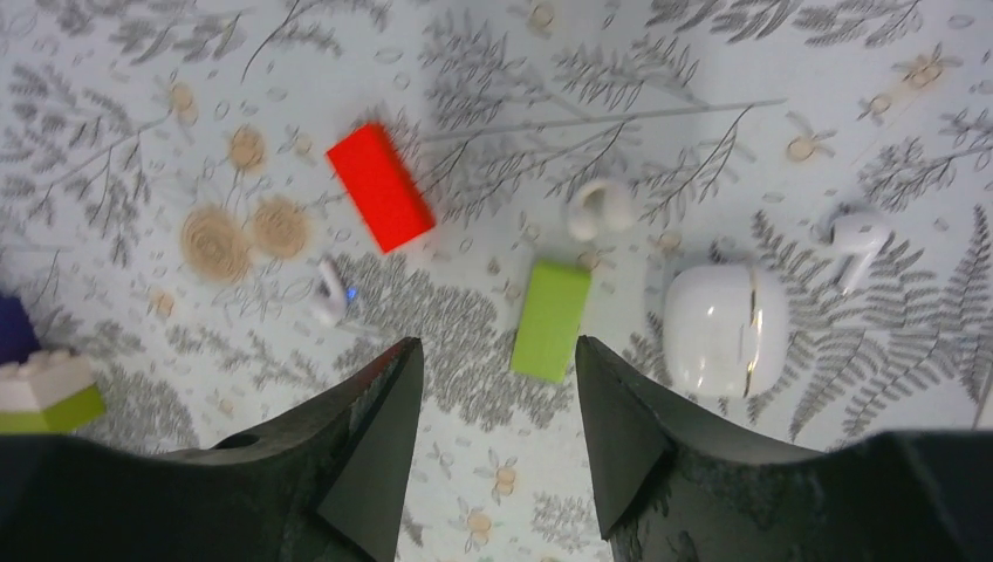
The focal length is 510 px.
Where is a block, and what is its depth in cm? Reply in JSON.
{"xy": [363, 157], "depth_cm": 20.8}
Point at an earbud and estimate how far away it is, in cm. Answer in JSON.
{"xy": [860, 231], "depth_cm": 17.9}
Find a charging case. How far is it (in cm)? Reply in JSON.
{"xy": [725, 316], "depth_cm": 18.5}
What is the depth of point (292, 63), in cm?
21.6
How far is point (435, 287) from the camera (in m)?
0.234
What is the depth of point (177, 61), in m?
0.228
